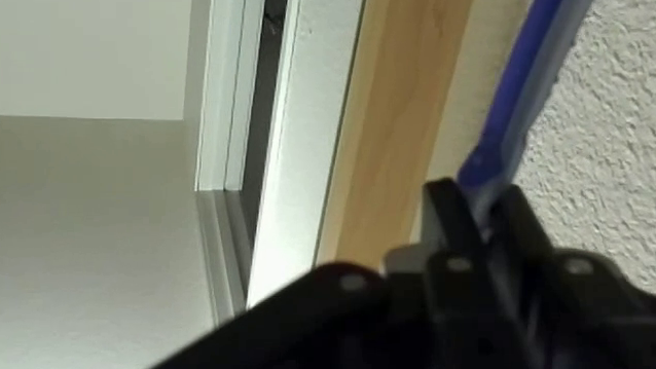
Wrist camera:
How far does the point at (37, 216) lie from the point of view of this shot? 8.0ft
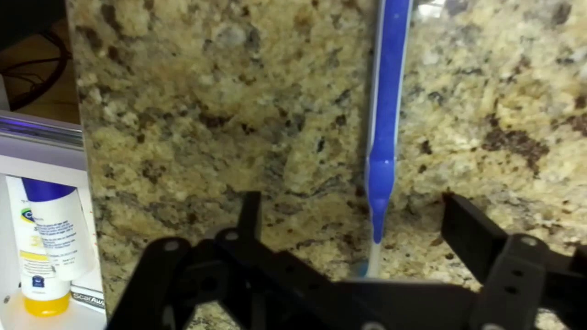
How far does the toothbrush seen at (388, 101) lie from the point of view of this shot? 0.4ft
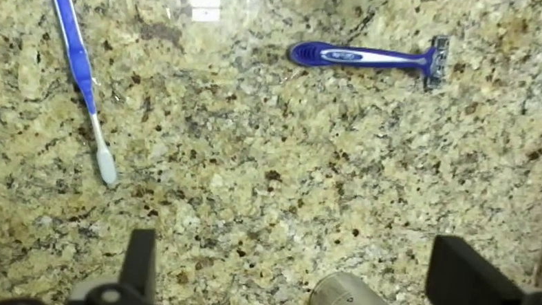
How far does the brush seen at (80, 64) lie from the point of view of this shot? 1.0ft
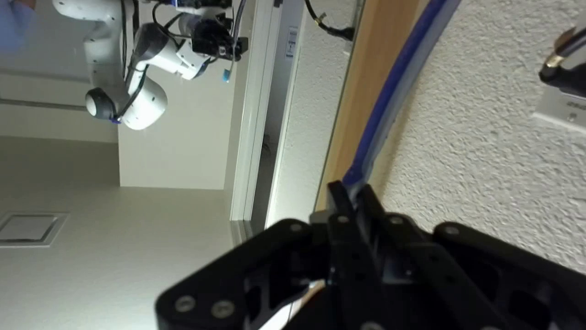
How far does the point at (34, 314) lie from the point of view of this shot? 5.5ft
